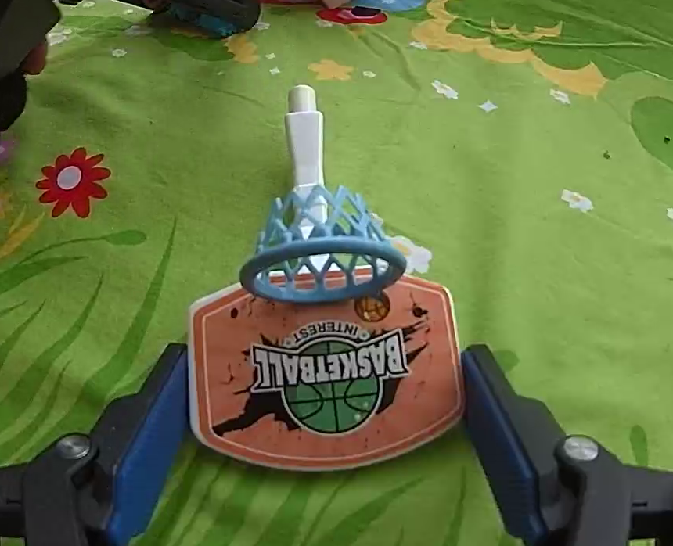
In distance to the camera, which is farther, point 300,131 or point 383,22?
point 383,22

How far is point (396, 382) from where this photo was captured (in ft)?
0.37

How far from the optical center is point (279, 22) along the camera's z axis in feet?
0.78

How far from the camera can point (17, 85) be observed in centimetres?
14.5

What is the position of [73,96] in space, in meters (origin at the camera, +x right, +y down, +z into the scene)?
(-0.129, -0.084, 0.199)

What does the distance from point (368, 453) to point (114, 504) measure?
58mm

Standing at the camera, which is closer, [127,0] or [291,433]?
[291,433]

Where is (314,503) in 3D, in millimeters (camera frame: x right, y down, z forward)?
(-5, 55, 106)

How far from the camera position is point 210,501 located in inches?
4.13

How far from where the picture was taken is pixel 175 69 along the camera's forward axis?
0.687 feet

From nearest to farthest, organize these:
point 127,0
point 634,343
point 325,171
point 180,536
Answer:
point 180,536
point 634,343
point 325,171
point 127,0

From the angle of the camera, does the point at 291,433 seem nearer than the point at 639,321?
Yes

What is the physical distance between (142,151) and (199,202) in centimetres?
4.1

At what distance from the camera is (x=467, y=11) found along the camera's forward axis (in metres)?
0.23

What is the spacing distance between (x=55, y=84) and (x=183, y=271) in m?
0.15

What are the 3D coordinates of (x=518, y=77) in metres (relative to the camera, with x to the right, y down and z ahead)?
(0.088, -0.092, 0.206)

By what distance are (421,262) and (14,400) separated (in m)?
0.13

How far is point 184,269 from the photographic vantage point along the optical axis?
14.3 centimetres

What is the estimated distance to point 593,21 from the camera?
0.713ft

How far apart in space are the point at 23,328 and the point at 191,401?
2.71 inches

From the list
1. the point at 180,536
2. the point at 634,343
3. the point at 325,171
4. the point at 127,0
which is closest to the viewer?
the point at 180,536

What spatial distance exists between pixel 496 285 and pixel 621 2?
8.40 inches

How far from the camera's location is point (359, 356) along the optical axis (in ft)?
0.37
